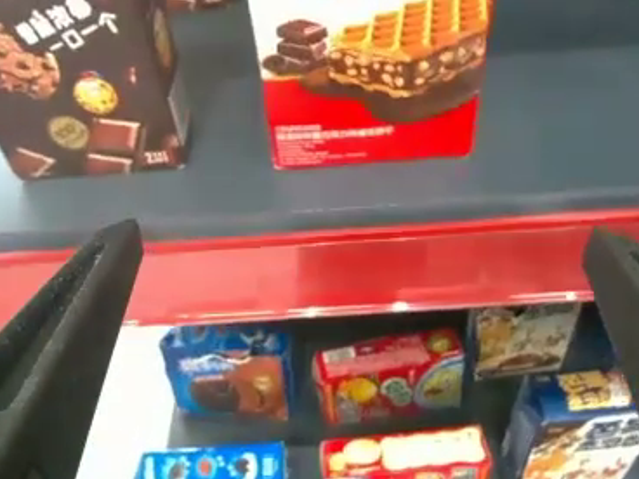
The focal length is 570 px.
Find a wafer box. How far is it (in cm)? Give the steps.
Pixel: (372, 54)
Edges: (261, 64), (483, 64)
Apparent span = 483 - 261 = 222 px
True span ≈ 9.1 cm
Distance = focal length × true span / apparent span = 570 × 9.1 / 222 = 23.4 cm
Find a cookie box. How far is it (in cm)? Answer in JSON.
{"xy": [58, 63], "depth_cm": 24.0}
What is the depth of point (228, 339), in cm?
58.8
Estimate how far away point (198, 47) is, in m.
0.360
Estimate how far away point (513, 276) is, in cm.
25.8
